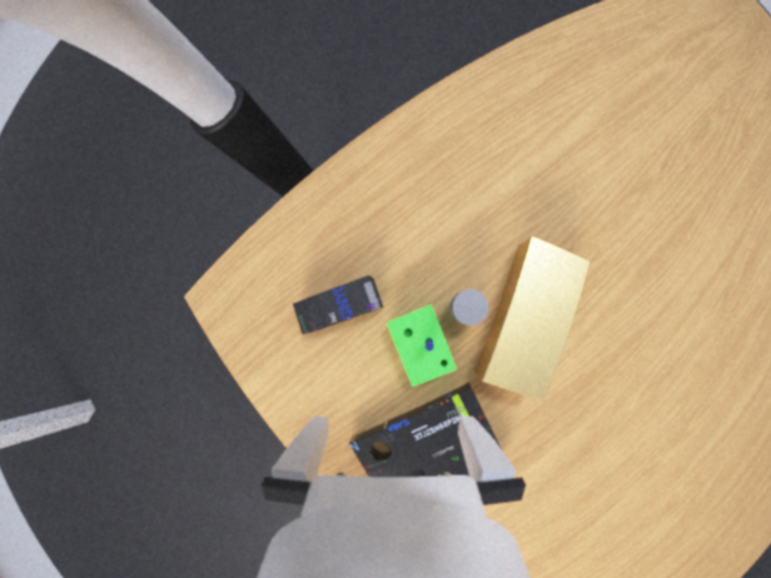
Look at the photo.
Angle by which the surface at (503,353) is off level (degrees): 0
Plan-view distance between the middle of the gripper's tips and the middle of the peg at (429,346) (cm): 3
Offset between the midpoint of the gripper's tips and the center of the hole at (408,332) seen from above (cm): 3
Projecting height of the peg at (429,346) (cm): 4
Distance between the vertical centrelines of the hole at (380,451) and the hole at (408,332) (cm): 13
